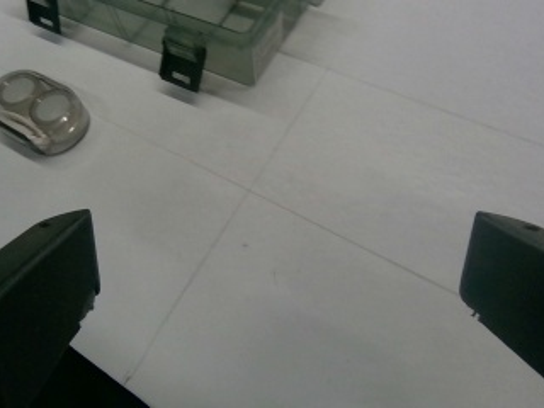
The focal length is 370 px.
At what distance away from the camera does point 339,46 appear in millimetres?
232

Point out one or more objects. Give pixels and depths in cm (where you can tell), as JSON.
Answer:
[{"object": "box", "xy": [225, 26]}, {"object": "case", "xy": [36, 111], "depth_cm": 20.0}]

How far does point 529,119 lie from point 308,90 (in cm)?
11.8

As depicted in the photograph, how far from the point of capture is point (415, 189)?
19.2 centimetres

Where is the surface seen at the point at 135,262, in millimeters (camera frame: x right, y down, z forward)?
(-69, 29, 180)

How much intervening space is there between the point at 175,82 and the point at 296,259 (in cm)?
12.5

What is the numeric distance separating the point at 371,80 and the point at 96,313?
0.642ft

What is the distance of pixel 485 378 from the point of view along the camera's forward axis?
0.156m

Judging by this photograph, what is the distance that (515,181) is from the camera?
0.192m

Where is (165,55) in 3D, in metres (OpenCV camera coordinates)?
(-0.061, -0.085, 0.207)

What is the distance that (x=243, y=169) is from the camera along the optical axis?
20.0cm

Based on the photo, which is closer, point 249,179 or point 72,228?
point 72,228

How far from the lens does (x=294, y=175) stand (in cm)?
19.7

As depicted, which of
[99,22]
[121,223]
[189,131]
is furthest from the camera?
[99,22]

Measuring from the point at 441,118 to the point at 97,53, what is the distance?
21.9cm

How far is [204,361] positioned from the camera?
16.1cm

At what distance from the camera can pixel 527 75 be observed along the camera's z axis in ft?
0.715

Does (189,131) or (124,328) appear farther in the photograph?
(189,131)
